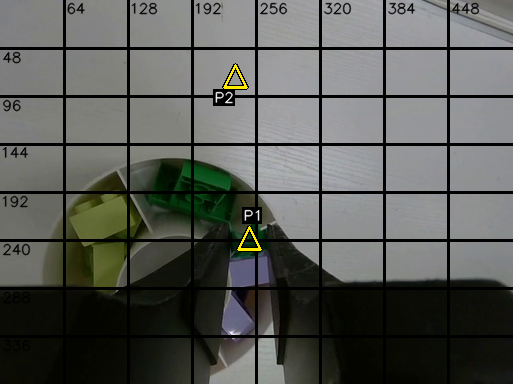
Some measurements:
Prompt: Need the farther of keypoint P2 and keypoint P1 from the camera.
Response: keypoint P2

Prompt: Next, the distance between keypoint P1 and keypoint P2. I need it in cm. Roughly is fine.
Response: around 20 centimeters

